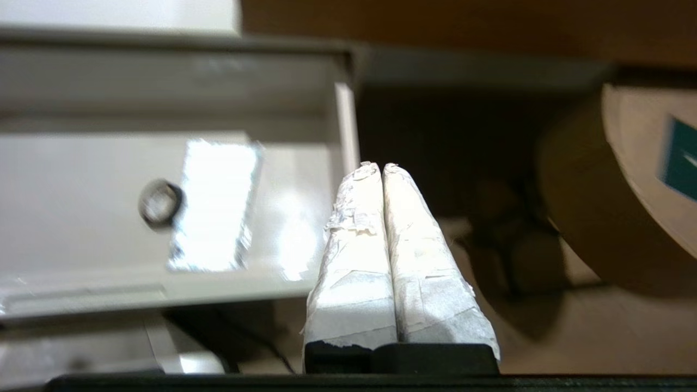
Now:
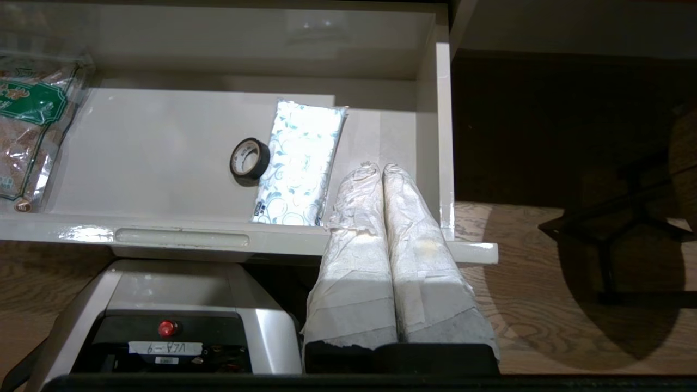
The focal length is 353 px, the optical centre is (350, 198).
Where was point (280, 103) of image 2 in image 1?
[189, 142]
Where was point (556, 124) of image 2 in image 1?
[455, 147]
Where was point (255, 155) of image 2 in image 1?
[167, 198]
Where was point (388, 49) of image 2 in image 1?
[296, 91]
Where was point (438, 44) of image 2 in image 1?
[336, 84]
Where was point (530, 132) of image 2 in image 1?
[435, 155]
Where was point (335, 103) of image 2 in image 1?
[248, 140]
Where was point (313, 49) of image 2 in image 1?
[223, 92]
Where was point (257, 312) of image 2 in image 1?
[181, 363]
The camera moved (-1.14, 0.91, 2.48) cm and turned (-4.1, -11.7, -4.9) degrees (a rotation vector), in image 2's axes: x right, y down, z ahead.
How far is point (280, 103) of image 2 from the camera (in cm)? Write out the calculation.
Match in image 1: (189, 142)
Lens distortion: small
Corrected for the turn = (189, 142) rotated by (4.1, 11.7, 4.9) degrees = (274, 110)
Parallax in y = 110 − 103 = 7 px, too small to triangulate
Depth ≈ 53.5 cm
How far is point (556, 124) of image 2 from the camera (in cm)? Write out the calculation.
Match in image 1: (455, 147)
Lens distortion: small
Corrected for the turn = (455, 147) rotated by (4.1, 11.7, 4.9) degrees = (547, 128)
Parallax in x = 547 − 556 = -9 px, too small to triangulate
Depth ≈ 96.6 cm
